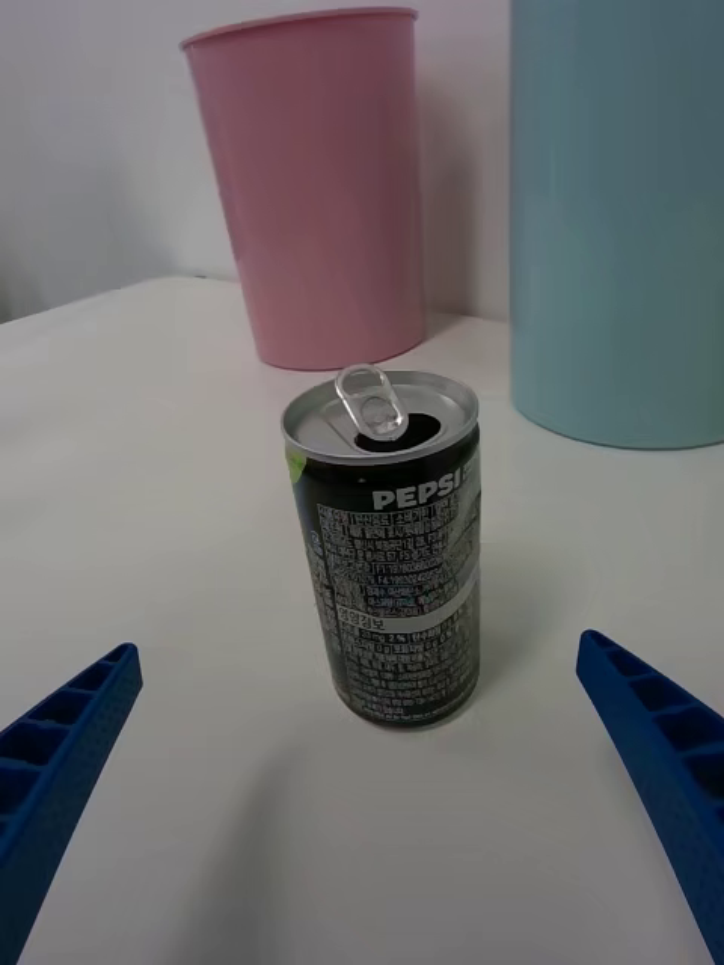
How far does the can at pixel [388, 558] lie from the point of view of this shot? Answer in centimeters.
15.1 cm
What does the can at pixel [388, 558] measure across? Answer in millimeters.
50 mm
